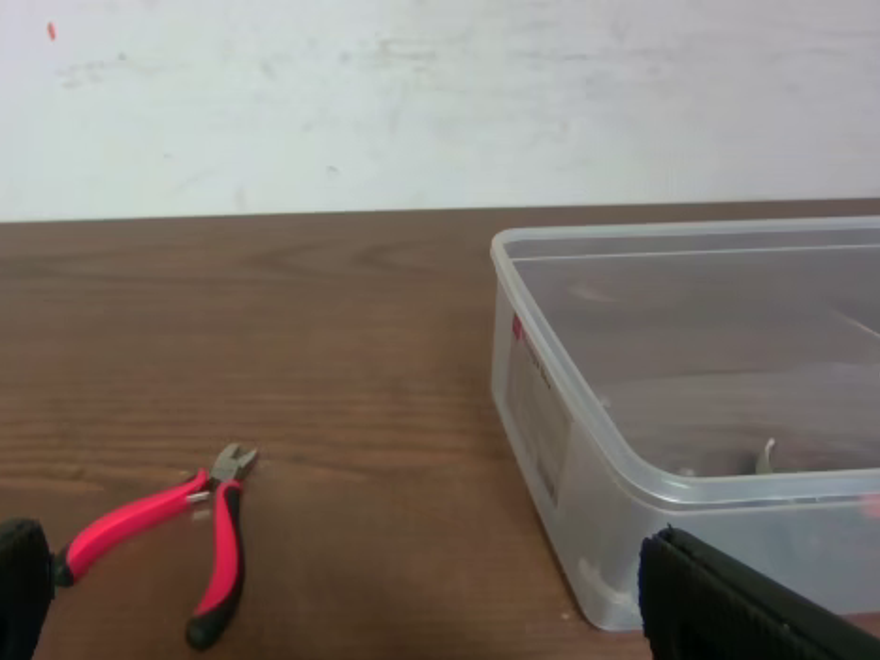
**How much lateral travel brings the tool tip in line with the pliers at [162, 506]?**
Something like 89 mm to the left.

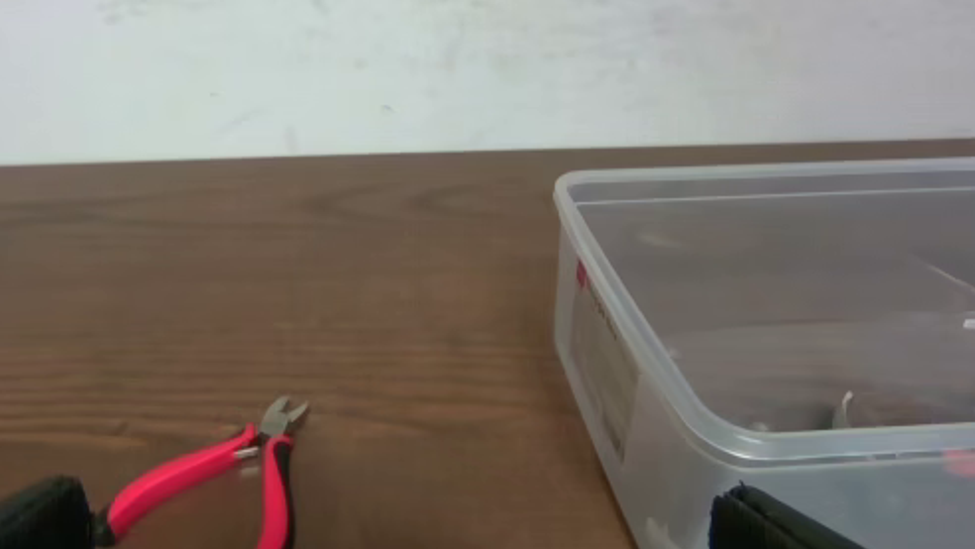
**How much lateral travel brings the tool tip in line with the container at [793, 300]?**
Something like 237 mm to the right.

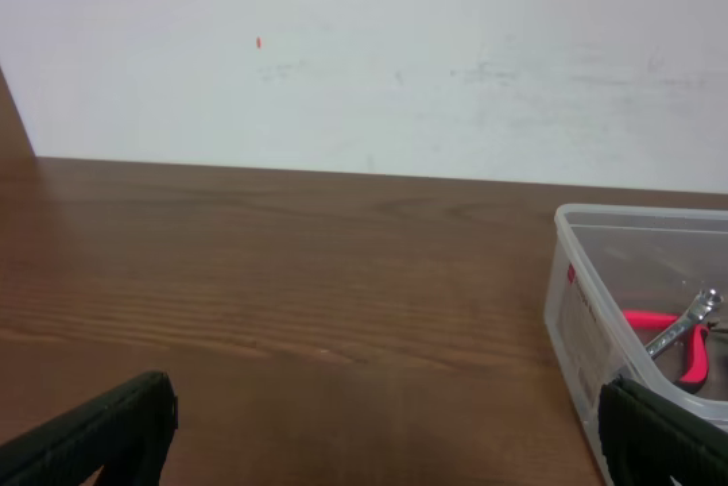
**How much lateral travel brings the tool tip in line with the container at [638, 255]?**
Something like 196 mm to the right.

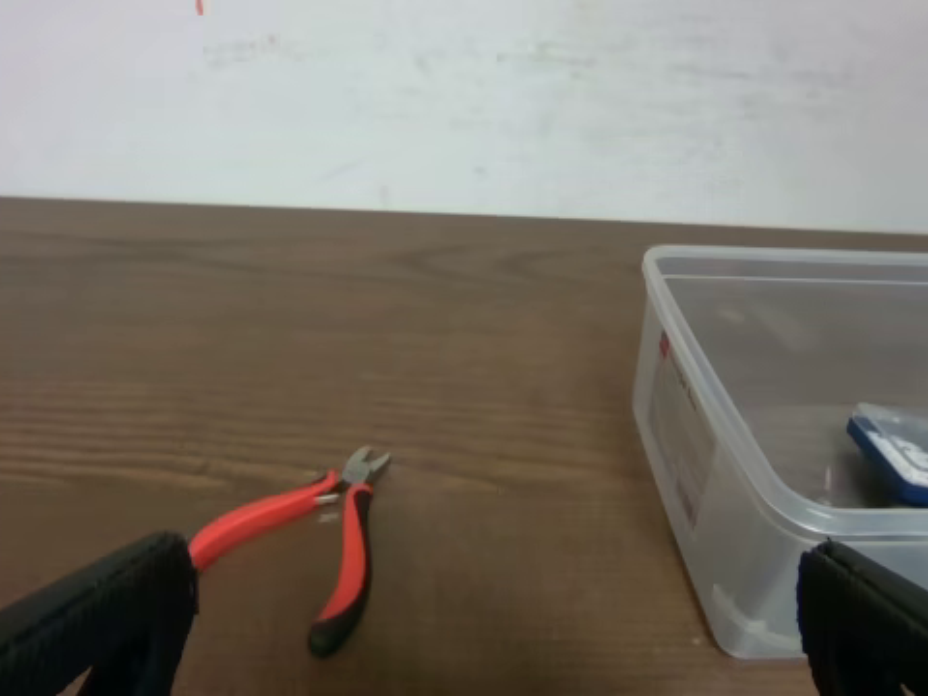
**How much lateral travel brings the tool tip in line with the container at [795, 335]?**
Something like 171 mm to the right.

